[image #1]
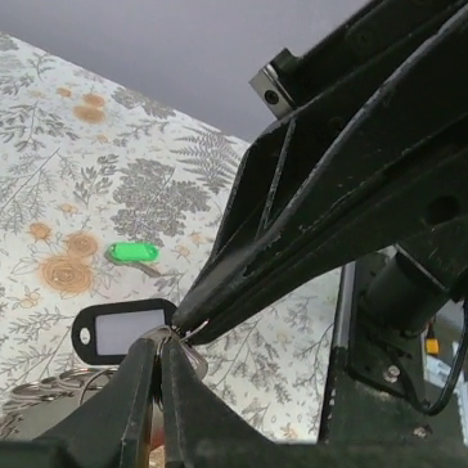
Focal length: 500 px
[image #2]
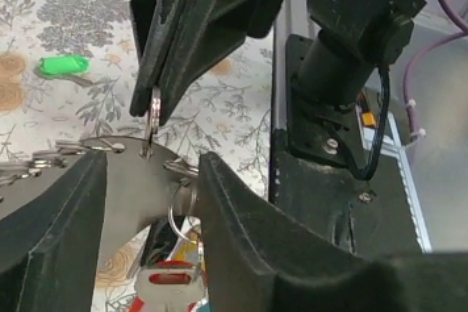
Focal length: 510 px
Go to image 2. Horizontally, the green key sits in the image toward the left.
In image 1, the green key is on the left.
